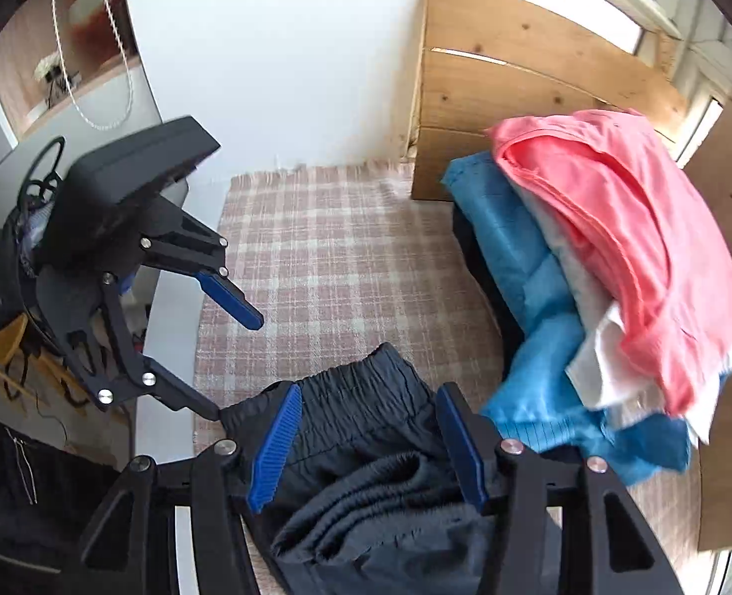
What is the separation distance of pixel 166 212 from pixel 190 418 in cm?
16.6

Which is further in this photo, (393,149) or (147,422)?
(393,149)

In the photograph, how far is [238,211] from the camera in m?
0.30

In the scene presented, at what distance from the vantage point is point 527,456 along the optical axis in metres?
0.07

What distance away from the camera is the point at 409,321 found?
246 mm

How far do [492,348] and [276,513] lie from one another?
20.7cm

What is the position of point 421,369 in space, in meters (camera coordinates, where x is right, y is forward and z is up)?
(0.042, 0.226, -0.054)

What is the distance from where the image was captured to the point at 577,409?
0.435ft

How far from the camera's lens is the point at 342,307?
0.25 meters

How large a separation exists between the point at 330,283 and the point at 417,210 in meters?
0.13

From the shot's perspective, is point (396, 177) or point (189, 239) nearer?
point (189, 239)

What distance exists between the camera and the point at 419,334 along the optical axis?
24.1 centimetres

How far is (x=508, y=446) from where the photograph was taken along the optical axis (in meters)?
0.07

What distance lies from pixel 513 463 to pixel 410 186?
31.4 centimetres

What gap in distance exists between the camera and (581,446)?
0.456 ft

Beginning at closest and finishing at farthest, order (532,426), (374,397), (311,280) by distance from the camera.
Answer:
(532,426)
(374,397)
(311,280)

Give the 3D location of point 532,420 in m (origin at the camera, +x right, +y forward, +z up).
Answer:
(0.087, 0.135, -0.063)
